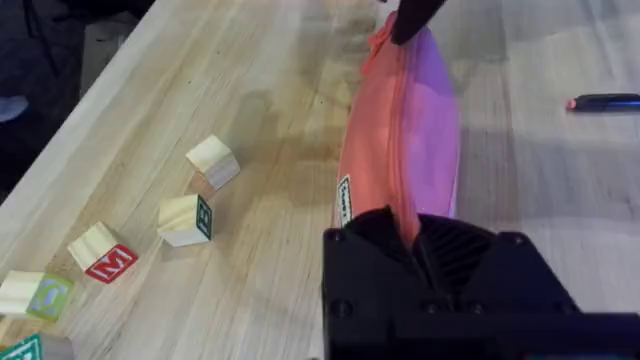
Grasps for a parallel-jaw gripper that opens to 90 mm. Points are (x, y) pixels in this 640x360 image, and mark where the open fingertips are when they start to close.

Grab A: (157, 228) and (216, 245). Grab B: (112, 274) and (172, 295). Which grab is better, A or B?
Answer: A

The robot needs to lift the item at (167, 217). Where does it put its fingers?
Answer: [[149, 237], [232, 213]]

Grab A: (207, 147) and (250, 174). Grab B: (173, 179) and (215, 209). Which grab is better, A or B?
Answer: A

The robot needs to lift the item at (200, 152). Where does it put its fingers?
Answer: [[192, 189], [240, 151]]

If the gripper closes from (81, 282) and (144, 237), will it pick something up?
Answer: Yes

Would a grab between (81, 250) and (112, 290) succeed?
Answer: Yes

